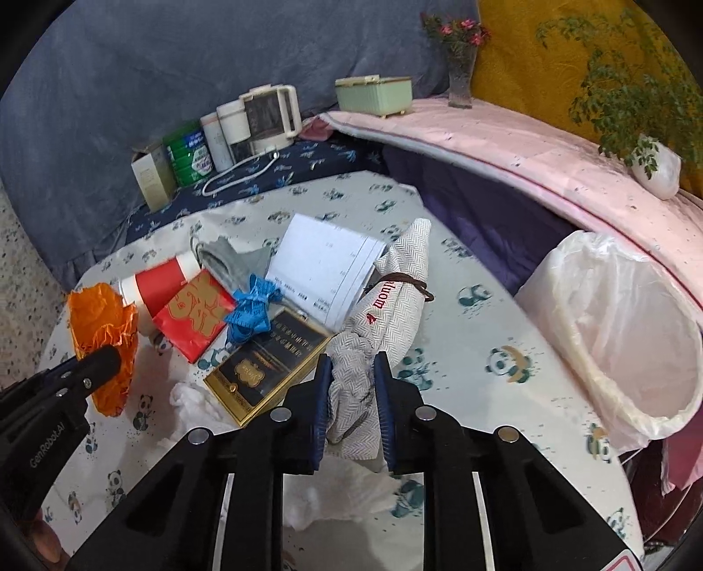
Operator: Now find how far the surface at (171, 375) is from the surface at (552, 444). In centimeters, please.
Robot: 29.8 cm.
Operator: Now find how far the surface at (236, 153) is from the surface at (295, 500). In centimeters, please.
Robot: 85.3 cm.
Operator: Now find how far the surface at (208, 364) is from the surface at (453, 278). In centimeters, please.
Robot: 22.9 cm.
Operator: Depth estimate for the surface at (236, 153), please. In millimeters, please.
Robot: 691 mm.
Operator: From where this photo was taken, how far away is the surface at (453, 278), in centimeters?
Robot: 23.7 cm.
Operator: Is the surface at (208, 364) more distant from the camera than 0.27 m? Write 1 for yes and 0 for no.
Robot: 0
